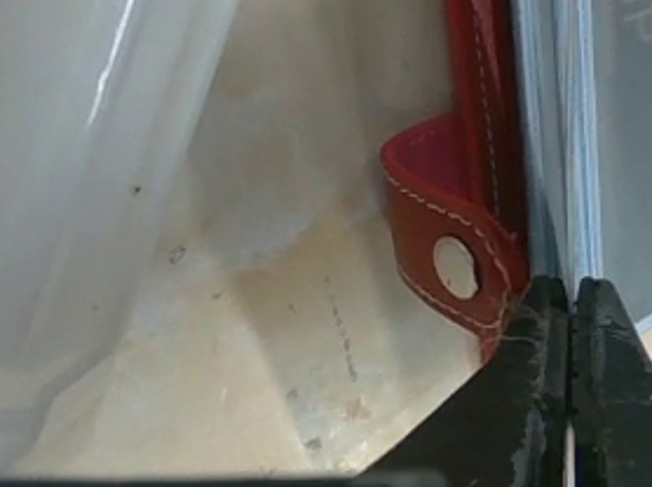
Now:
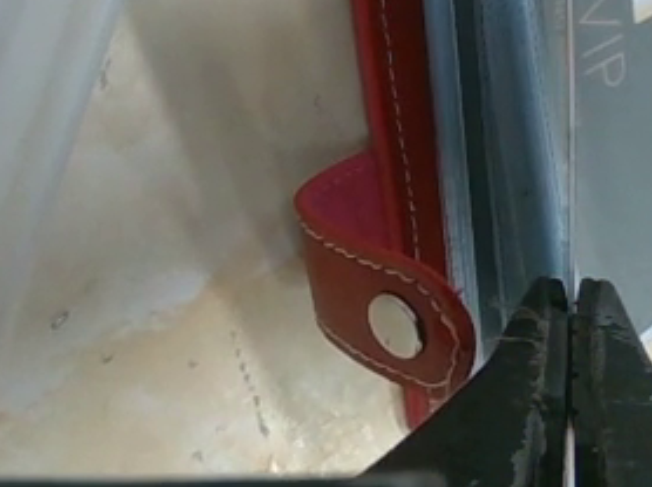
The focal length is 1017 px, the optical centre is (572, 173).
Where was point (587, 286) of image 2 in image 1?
on the gripper
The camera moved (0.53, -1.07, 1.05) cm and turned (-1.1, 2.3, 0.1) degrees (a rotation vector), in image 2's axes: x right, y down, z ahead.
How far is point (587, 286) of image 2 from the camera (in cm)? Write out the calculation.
Same point in image 1: it moves with the camera, so can't triangulate
Estimated depth ≈ 14.1 cm
